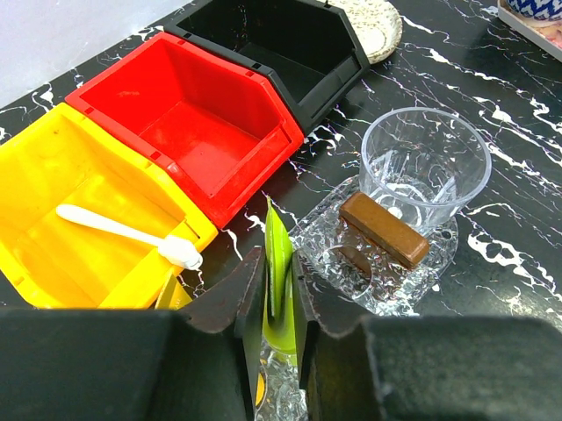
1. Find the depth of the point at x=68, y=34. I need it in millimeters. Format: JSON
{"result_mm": 428}
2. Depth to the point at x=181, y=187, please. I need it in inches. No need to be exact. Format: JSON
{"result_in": 11}
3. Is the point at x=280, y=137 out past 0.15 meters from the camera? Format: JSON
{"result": true}
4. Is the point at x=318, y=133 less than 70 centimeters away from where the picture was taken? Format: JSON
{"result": true}
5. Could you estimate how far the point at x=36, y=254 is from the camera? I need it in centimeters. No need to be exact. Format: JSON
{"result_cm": 30}
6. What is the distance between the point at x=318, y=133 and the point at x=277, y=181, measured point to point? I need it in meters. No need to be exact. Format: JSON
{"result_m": 0.07}
